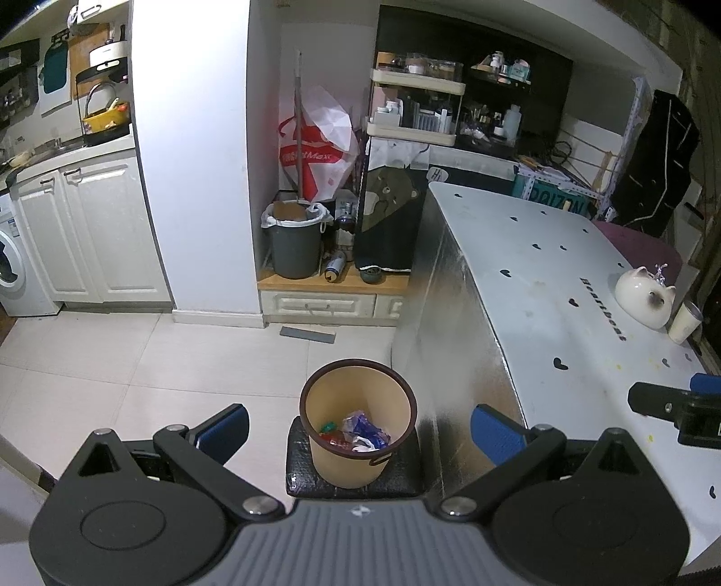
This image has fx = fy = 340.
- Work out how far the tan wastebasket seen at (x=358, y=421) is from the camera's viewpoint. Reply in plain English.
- 81.0cm from the camera.
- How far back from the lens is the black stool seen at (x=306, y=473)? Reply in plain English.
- Estimated at 84.4cm.
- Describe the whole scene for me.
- This is an indoor living space with pale floor tiles and a kitchen area with white cabinets on the left. A long white-topped surface with small dark marks runs along the right, and shelves of household items stand behind it. A tan bin with a dark rim sits in the middle, with a dark gripper in the foreground.
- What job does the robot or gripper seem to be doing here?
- It seems to be handling the trash bin or the rubbish inside it.
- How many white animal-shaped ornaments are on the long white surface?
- Just one
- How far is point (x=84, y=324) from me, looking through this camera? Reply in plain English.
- Looks like 139.8cm.
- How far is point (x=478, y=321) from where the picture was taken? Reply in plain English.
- Depth: 60.7cm.
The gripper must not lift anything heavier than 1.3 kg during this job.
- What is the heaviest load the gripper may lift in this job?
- The gripper may lift at most 1.3 kg.
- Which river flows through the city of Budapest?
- The Danube
